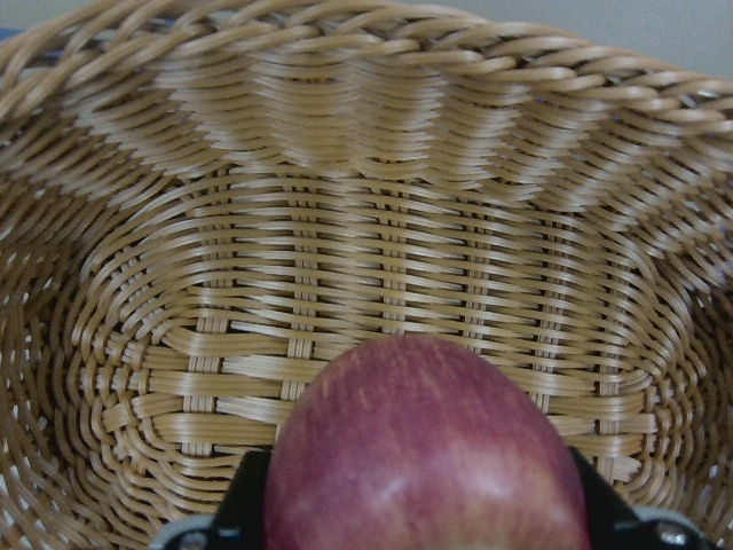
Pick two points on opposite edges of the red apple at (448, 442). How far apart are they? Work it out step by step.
Physical size ≈ 7.3 cm
Edge pixels: (276, 442), (564, 442)
Size in pixels = 564 - 276 = 288 px
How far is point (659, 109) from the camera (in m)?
0.151
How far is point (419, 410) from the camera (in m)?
0.122
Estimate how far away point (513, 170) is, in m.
0.191
